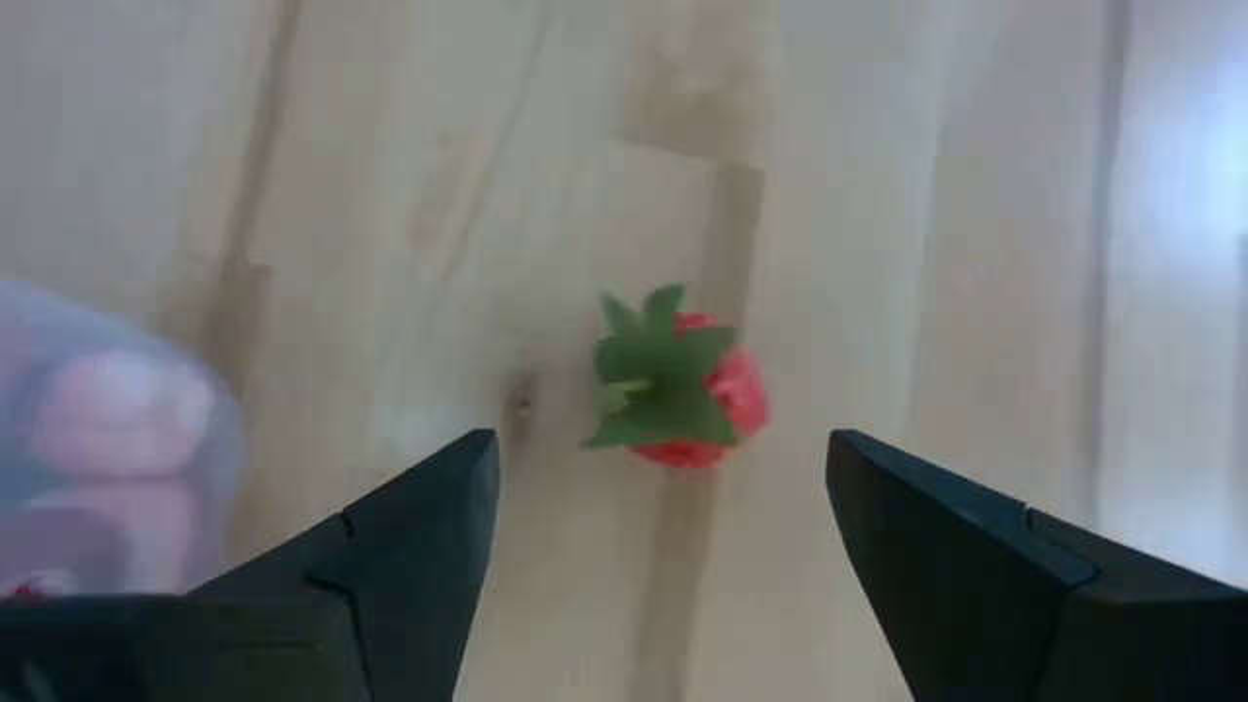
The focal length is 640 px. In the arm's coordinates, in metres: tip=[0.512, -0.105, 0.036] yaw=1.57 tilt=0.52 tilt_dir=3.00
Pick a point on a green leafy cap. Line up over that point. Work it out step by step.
Green leafy cap: pixel (675, 381)
Where the gripper would land: (666, 453)
Offset right in the image ≈ 0.002 m
Offset up in the image ≈ 0.015 m
Image right, in the arm's axes = (cos(yaw), sin(yaw)) = (cos(1.57), sin(1.57)) = (0.001, 1.000)
Image up, in the arm's axes = (-sin(yaw), cos(yaw)) = (-1.000, 0.001)
Move = offset right * image right + offset up * image up = 0.002 * (0.001, 1.000) + 0.015 * (-1.000, 0.001) = (-0.015, 0.002) m
Goal = tip + move = (0.512, -0.105) + (-0.015, 0.002) = (0.497, -0.103) m
Distance to move = sqrt((-0.015)^2 + 0.002^2) = 0.015 m
Lined up before the move (within 0.02 m)? 0.015 < 0.02, so yes
